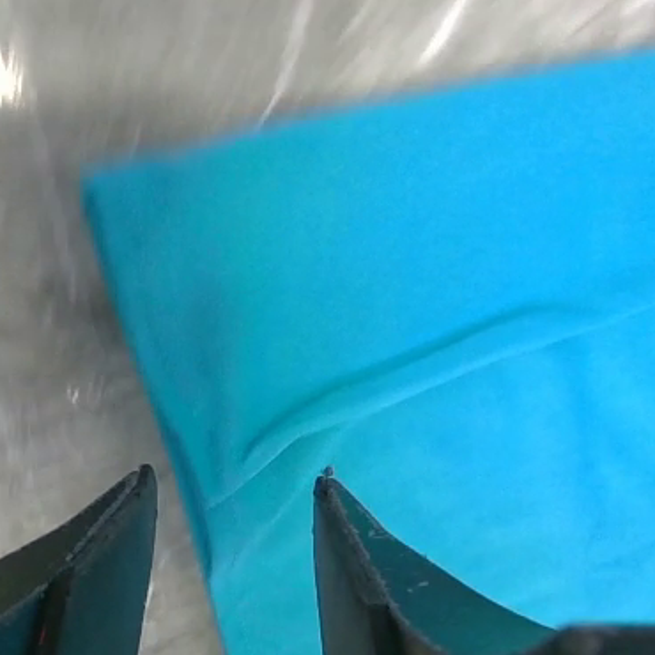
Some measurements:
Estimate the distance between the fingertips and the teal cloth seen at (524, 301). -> 6.3 in.
